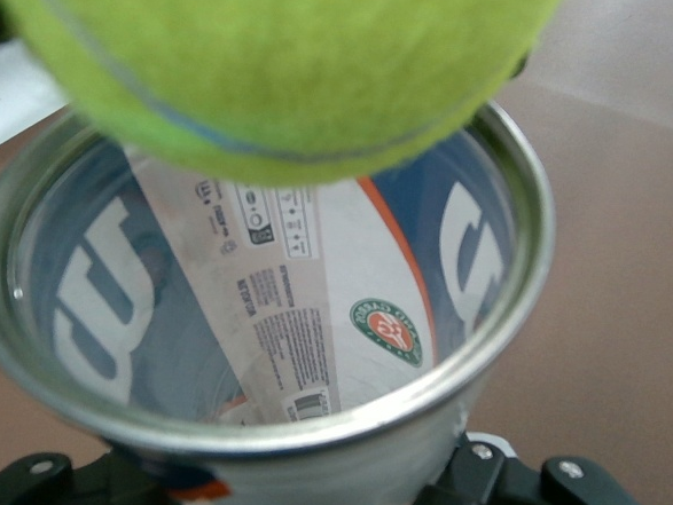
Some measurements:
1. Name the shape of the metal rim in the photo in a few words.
Round, like a ring
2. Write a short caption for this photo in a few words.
Tennis ball above an open can
3. Report the depth difference of the spot at (173, 498) with respect to the spot at (273, 86). In metres, please. No need to be exact. Leave out the unit.
0.03
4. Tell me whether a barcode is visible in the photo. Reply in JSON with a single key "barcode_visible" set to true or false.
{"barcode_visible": true}
